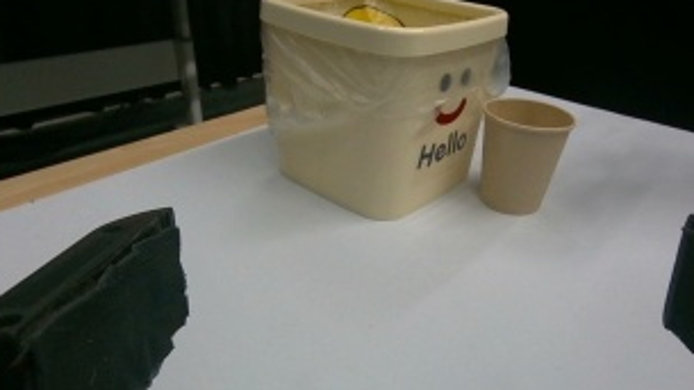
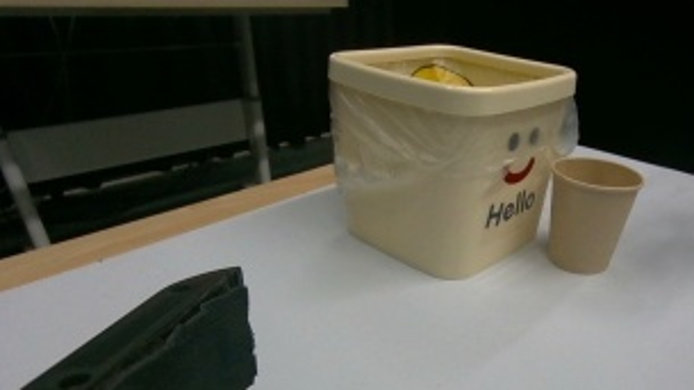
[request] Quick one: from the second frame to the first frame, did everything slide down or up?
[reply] up
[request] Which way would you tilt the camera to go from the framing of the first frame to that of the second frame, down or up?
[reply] up
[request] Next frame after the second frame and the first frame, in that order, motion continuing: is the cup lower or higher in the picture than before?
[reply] higher
